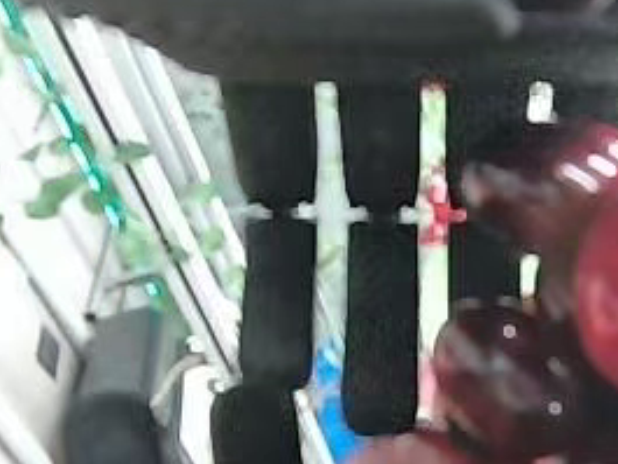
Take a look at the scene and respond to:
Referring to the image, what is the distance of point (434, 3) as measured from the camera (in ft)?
0.198

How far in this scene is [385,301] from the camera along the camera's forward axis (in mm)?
131

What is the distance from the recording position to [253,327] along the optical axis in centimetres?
13.7

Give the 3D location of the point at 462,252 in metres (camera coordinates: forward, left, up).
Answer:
(0.118, -0.026, -0.003)

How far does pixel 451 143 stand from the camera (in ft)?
0.373

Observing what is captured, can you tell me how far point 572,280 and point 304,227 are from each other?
63 millimetres

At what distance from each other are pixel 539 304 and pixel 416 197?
42mm

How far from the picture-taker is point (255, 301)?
0.138 meters

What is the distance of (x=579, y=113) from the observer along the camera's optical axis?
0.343 ft

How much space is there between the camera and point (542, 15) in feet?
0.211

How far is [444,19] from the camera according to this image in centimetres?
6.3

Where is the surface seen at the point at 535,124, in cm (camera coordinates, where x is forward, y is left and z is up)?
(10.7, -3.5, 1.7)

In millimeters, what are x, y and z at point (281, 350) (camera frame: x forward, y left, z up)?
(136, 5, -22)

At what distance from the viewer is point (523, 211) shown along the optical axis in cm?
10.0
